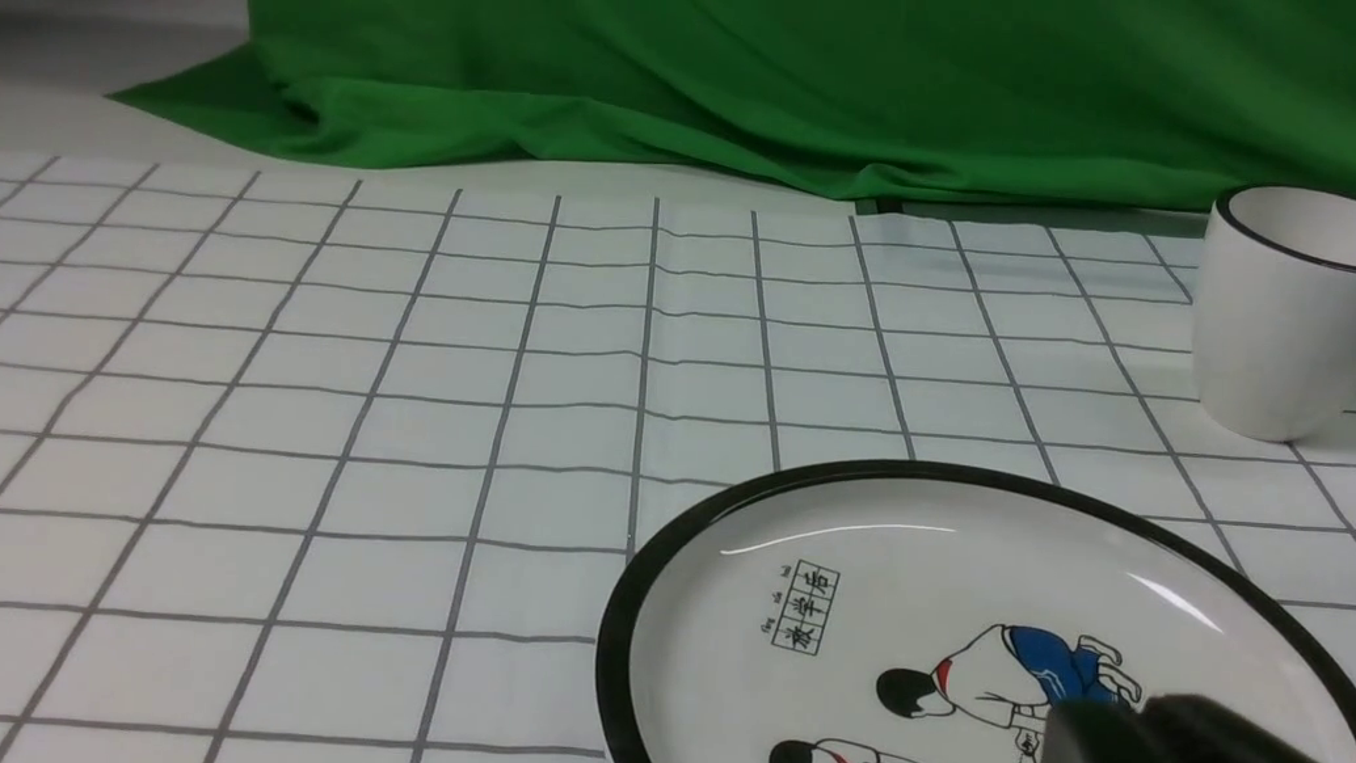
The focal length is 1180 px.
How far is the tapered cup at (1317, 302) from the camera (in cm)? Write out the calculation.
Physical size ≈ 9.1 cm
Opposite edges: (1290, 441), (1339, 195)
Apparent size = √((1339 − 1290)² + (441 − 195)²) = 251 px
Distance = focal length × physical size / apparent size = 1180 × 9.1 / 251 = 42.8 cm
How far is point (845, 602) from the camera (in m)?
0.33
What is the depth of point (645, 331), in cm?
46.4
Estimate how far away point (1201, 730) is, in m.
0.11
